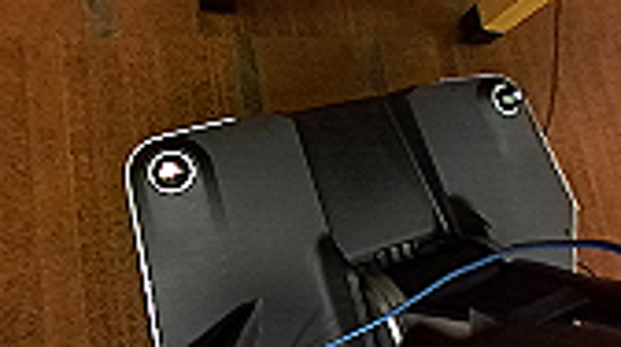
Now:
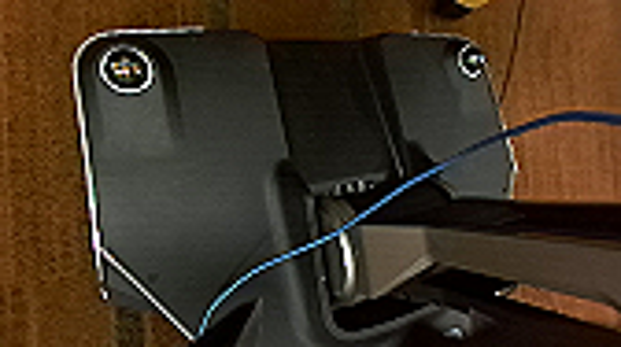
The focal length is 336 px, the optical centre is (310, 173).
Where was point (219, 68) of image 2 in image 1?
[254, 153]
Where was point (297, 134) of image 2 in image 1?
[334, 203]
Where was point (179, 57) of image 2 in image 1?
[217, 151]
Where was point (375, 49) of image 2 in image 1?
[404, 104]
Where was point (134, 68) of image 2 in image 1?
[178, 170]
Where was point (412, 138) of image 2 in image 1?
[453, 191]
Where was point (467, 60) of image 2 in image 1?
[502, 100]
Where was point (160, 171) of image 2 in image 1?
[208, 262]
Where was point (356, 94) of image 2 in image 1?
[389, 151]
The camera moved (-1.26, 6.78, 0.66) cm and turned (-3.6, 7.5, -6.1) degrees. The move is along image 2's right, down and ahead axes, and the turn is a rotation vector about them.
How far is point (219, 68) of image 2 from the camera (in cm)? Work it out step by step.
In image 1: (254, 153)
Lens distortion: small
Corrected for the turn = (254, 153) rotated by (3.6, -7.5, 6.1) degrees = (211, 122)
Shift in y = 122 - 68 = 54 px
Pixels from centre = 122 - 173 = -51 px
Depth = (focal length * move down - pixels from centre * move ahead) / shift = (336 * 6.78 - (-51) * 0.66) / 54 = (2278.08 - (-33.66)) / 54 = 2311.74 / 54 = 42.8 cm
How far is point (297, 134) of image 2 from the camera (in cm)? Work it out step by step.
In image 1: (334, 203)
Lens distortion: small
Corrected for the turn = (334, 203) rotated by (3.6, -7.5, 6.1) degrees = (288, 182)
Shift in y = 182 - 134 = 48 px
Pixels from centre = 182 - 173 = 9 px
Depth = (focal length * move down - pixels from centre * move ahead) / shift = (336 * 6.78 - 9 * 0.66) / 48 = (2278.08 - 5.94) / 48 = 2272.14 / 48 = 47.3 cm
